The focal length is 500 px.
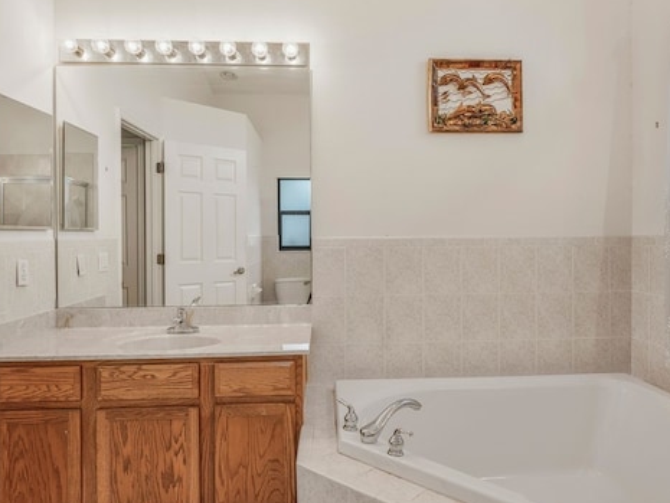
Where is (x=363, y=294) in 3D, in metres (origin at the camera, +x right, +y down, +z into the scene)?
(0.14, 0.21, 2.44)

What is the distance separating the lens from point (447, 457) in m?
2.19

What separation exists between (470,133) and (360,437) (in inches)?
59.1

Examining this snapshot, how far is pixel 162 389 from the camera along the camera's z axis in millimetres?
1968

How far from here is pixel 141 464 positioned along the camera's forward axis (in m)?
1.98

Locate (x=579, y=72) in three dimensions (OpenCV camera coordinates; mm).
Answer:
(1218, -889, 2405)

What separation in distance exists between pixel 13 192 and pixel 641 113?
2857 millimetres

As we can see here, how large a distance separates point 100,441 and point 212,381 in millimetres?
475

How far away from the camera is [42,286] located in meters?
2.33

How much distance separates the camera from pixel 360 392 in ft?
7.33

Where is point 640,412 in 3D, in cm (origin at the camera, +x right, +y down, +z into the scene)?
(129, 68, 208)

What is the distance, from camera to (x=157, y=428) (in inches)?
77.6

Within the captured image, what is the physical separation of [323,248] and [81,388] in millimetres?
1147

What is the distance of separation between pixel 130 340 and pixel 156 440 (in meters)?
0.49

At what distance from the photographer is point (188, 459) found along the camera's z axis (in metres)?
1.97

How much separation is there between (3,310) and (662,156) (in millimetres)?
2896

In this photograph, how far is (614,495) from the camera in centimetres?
202

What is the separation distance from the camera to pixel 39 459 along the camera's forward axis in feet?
6.49
